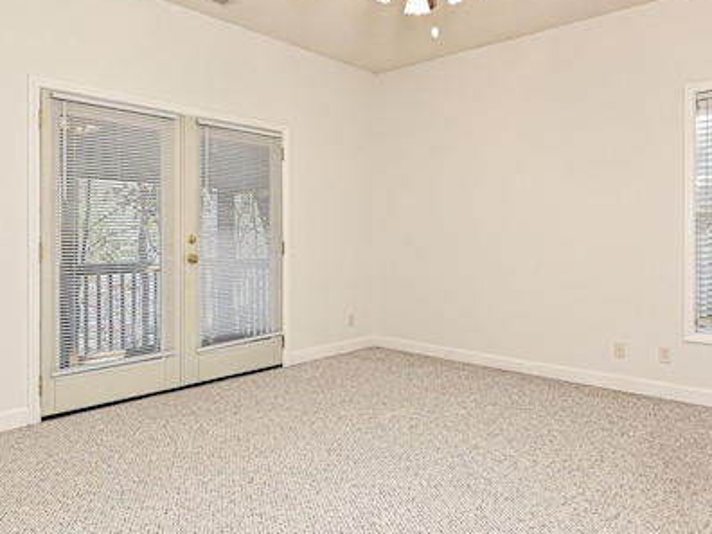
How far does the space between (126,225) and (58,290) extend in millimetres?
555

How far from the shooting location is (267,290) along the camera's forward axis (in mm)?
4755

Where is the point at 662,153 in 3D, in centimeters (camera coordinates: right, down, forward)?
(202, -74, 372)

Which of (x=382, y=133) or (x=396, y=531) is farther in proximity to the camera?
(x=382, y=133)

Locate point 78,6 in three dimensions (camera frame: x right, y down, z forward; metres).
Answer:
(-1.63, -1.55, 3.62)

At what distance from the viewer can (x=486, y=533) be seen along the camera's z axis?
209 cm

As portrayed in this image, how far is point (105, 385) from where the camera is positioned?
381cm

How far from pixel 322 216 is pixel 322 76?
1199 mm

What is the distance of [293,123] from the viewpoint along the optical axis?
4.87 meters

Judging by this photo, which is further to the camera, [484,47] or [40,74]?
[484,47]

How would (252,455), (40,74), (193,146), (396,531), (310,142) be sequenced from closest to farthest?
(396,531), (252,455), (40,74), (193,146), (310,142)

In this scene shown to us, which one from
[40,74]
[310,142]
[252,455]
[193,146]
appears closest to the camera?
[252,455]

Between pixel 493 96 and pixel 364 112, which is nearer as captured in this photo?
pixel 493 96

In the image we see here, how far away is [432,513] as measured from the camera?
226cm

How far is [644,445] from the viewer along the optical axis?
2902 mm

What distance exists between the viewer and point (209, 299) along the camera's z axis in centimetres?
434

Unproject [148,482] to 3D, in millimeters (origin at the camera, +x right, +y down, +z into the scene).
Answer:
(-875, 918, 2607)

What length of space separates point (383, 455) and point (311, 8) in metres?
2.93

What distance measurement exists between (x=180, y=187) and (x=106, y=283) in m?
0.80

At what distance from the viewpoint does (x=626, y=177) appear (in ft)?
12.8

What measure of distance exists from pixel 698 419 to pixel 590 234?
1.42m

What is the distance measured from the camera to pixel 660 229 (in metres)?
3.74

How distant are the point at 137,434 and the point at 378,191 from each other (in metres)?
3.11
